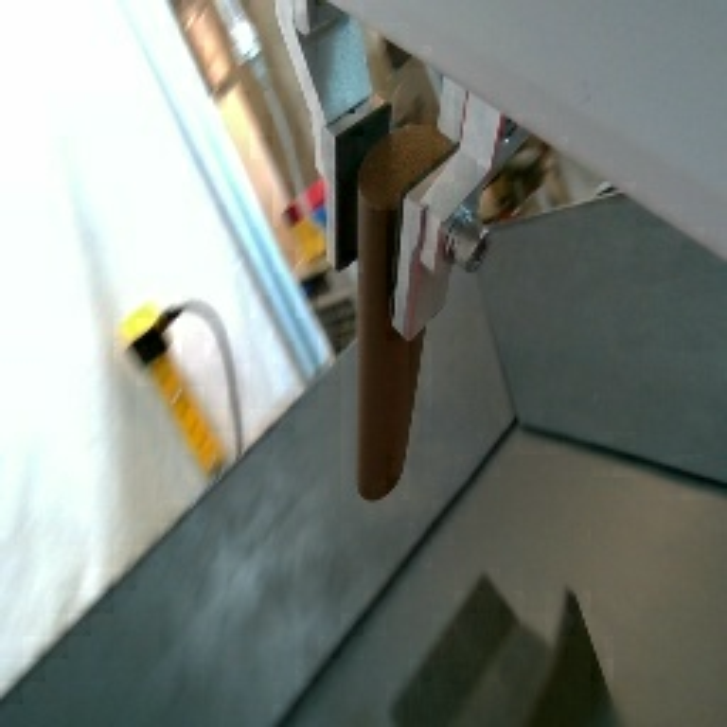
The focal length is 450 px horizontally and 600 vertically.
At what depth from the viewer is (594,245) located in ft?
1.633

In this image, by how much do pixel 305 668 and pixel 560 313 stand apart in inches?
16.29

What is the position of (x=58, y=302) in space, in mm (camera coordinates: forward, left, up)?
(545, 368, 60)

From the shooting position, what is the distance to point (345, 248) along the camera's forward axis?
0.141 meters

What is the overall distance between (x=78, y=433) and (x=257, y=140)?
335.9 cm

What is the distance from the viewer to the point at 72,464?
0.560 m

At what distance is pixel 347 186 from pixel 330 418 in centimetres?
45.0

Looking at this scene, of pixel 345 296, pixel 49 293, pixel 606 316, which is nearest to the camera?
pixel 606 316

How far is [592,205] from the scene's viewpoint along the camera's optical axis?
50.9 centimetres

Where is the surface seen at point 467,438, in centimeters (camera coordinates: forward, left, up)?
(55.9, -14.1, -6.8)

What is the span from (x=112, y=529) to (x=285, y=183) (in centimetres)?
295.2

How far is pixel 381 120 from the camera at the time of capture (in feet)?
0.424

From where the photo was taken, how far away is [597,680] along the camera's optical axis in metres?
0.304

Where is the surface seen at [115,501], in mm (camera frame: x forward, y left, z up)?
(581, 316, -133)

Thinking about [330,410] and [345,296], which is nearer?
[330,410]

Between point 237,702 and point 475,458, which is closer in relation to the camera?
point 237,702

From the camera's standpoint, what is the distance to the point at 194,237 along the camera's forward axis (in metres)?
0.598

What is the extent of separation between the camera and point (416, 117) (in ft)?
9.137

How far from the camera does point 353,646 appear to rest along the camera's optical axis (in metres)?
0.464

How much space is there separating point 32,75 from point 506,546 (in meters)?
0.676

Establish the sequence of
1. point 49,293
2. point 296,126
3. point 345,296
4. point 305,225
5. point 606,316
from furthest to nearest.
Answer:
point 296,126 > point 305,225 > point 345,296 > point 49,293 > point 606,316

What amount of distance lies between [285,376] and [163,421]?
0.174m

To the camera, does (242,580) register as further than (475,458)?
No
